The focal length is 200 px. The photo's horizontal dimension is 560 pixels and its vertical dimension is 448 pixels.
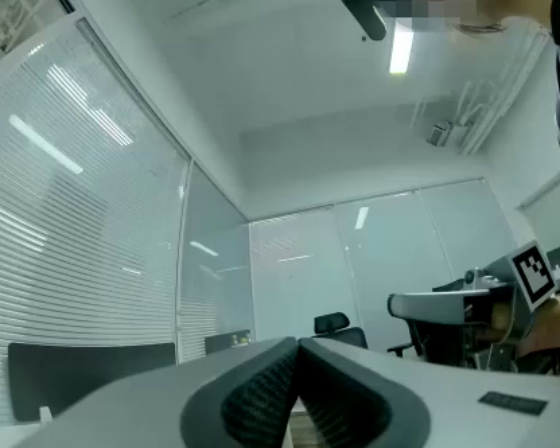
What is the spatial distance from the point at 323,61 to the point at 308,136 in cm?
110.6

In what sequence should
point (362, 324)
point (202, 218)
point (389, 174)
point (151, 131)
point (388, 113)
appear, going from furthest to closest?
1. point (388, 113)
2. point (389, 174)
3. point (362, 324)
4. point (202, 218)
5. point (151, 131)

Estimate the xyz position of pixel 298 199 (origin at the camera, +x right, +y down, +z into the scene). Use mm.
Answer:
(233, -317, 2617)

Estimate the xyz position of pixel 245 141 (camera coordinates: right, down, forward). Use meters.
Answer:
(-0.559, -1.313, 3.145)

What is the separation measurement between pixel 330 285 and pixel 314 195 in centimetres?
115.8

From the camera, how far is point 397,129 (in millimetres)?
2753

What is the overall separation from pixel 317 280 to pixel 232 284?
3.056 feet

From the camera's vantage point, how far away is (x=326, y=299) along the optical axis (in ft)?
6.870

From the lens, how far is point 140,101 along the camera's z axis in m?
1.059

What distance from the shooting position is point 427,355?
0.559 ft

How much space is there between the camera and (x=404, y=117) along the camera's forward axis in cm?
277.8

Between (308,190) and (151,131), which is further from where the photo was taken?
(308,190)

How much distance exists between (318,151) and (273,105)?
0.894m

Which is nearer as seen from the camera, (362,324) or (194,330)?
(194,330)

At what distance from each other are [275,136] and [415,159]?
214.5 cm

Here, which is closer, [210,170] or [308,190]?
[210,170]

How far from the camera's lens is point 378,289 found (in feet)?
6.542

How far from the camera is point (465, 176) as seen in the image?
7.453 ft

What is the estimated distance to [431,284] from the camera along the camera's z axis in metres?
1.864

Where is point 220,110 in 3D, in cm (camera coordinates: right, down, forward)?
(-75.9, -140.4, 234.0)

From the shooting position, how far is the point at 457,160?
240.1 cm

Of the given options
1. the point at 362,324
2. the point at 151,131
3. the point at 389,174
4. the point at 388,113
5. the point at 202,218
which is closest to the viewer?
the point at 151,131

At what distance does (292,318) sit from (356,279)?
2.707 feet
